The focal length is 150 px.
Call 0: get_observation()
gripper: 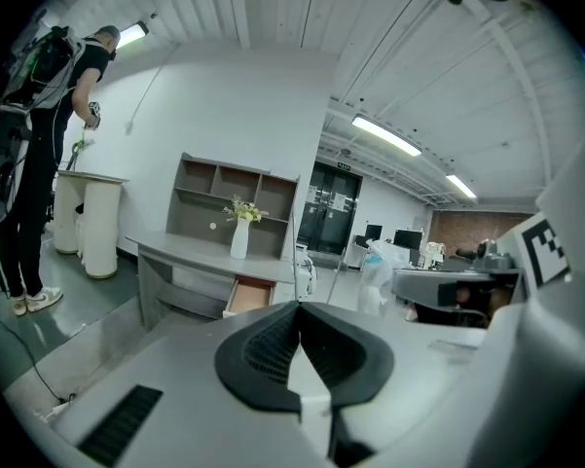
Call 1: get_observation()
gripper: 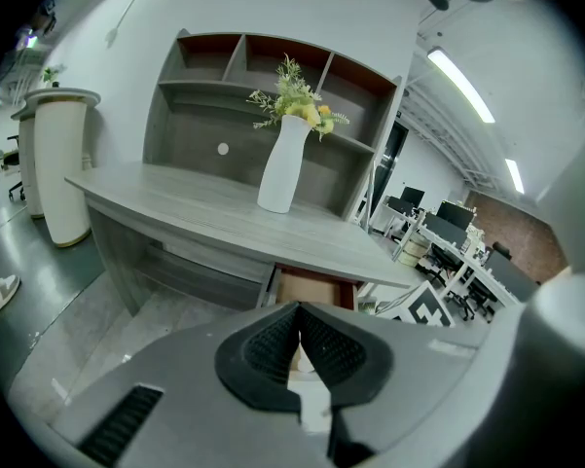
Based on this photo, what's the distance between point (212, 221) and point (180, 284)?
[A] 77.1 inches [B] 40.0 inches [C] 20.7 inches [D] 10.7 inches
C
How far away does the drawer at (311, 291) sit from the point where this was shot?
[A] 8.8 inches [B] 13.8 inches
B
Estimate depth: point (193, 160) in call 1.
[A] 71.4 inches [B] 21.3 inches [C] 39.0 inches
B
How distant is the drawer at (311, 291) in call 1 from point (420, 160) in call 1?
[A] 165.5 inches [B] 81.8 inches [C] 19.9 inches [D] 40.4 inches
A
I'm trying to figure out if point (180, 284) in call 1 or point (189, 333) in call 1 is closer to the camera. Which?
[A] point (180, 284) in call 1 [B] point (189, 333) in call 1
B
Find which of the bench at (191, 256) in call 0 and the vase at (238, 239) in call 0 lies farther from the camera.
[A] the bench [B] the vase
B
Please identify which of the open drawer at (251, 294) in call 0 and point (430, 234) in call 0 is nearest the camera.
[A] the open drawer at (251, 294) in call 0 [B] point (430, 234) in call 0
A
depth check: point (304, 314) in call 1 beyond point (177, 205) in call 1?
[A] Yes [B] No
B
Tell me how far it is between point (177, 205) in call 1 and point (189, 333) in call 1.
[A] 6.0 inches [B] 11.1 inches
B
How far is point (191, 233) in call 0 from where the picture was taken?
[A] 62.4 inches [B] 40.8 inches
B
